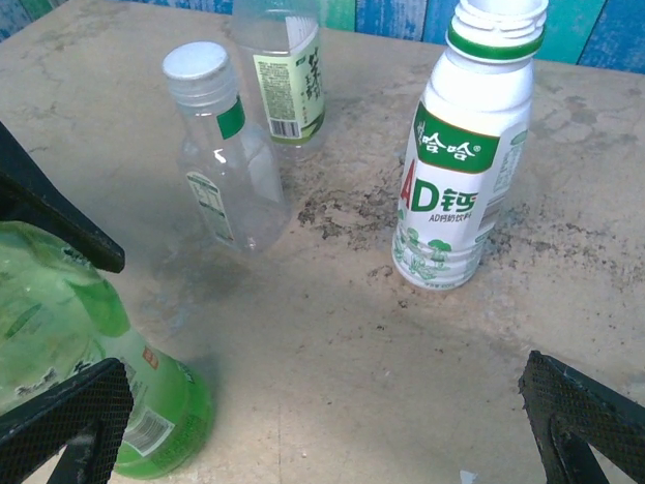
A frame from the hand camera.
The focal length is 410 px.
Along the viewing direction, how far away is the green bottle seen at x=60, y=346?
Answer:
about 0.137 meters
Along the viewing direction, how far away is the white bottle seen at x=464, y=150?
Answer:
about 0.202 meters
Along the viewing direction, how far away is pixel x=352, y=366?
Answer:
about 0.283 meters
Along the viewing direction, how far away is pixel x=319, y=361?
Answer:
about 0.287 meters
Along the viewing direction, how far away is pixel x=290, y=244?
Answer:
about 0.349 meters
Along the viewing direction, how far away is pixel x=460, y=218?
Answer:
about 0.237 meters
